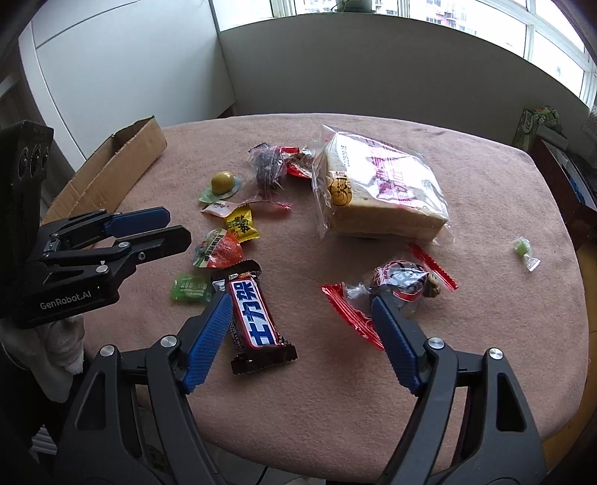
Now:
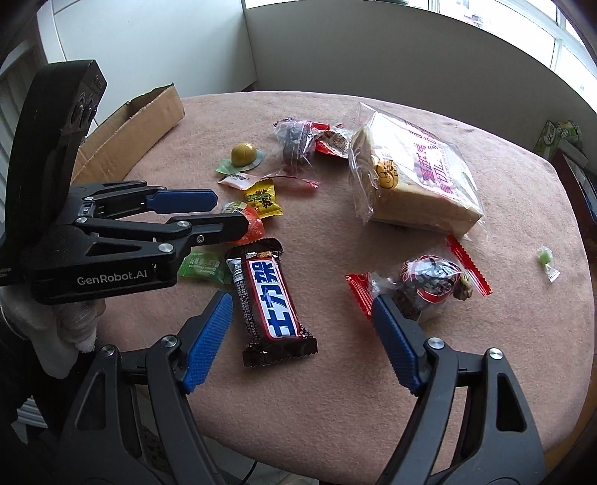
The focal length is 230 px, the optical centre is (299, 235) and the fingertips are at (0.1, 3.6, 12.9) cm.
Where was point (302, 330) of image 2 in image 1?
[281, 339]
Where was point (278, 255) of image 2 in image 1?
[257, 275]
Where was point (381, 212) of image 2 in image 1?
[340, 228]
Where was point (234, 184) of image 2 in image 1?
[215, 212]
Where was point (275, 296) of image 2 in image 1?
[255, 311]
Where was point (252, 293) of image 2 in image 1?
[235, 309]
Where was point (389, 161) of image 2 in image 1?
[343, 180]
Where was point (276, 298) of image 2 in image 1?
[256, 313]
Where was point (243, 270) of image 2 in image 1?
[227, 290]
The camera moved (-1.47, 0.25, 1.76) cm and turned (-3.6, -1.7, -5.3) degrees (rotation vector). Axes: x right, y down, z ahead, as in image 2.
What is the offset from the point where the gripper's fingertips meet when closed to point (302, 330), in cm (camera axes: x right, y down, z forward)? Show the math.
Match in image 1: (281, 339)
Lens distortion: too large to triangulate
Estimated depth ≈ 11.9 cm
Right of the camera ≈ 0.1 cm
Down from the camera ≈ 5.2 cm
From the fingertips = (right, down, depth) - fingertips = (0.1, 5.2, 11.9) - (0.1, 3.6, 12.9) = (0.0, 1.6, -1.0) cm
Between the fingers? maybe
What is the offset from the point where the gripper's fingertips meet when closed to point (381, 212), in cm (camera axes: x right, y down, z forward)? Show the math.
Match in image 1: (340, 228)
Lens distortion: too large to triangulate
Estimated depth ≈ 13.1 cm
Right of the camera ≈ 4.9 cm
Down from the camera ≈ -1.4 cm
From the fingertips = (right, down, depth) - fingertips = (4.9, -1.4, 13.1) - (0.1, 3.6, 12.9) = (4.8, -5.0, 0.2) cm
Between the fingers? no
